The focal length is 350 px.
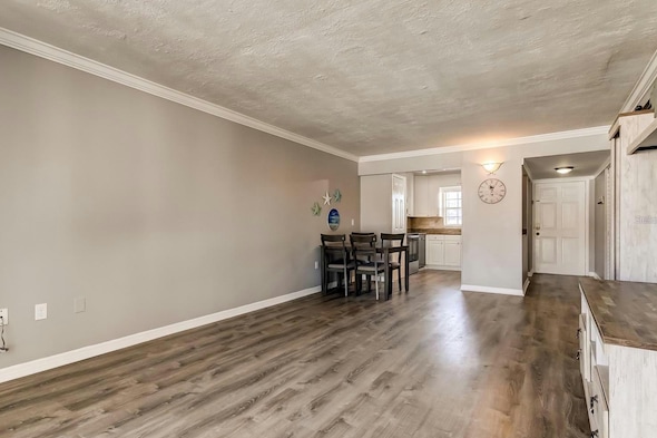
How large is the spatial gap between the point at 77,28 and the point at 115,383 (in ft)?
8.26

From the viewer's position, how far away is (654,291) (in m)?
1.96

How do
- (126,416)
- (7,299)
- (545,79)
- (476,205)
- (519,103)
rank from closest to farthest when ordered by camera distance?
1. (126,416)
2. (7,299)
3. (545,79)
4. (519,103)
5. (476,205)

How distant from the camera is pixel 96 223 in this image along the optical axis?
295cm

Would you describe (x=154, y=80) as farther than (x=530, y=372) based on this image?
Yes

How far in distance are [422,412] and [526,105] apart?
11.5 ft

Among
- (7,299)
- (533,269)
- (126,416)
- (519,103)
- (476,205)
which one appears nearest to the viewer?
(126,416)

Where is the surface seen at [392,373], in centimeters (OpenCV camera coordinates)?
(48, 117, 264)

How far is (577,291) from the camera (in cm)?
588

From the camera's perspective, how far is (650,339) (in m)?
1.21

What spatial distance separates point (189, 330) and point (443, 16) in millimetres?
3602

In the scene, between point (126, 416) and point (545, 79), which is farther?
point (545, 79)

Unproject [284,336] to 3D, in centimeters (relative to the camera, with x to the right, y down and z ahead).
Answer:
(-45, 119, 352)

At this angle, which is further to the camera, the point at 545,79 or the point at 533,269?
the point at 533,269

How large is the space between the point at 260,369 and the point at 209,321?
145 cm

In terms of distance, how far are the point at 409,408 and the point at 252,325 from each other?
2.16m

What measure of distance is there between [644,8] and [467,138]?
3.31 metres

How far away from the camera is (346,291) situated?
5373 mm

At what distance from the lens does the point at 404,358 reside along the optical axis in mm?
2941

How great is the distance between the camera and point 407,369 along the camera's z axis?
8.93 ft

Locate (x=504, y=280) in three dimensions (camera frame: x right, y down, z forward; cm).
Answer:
(280, 97, 559)

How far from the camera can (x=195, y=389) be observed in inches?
93.5

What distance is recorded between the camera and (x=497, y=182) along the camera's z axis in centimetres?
566
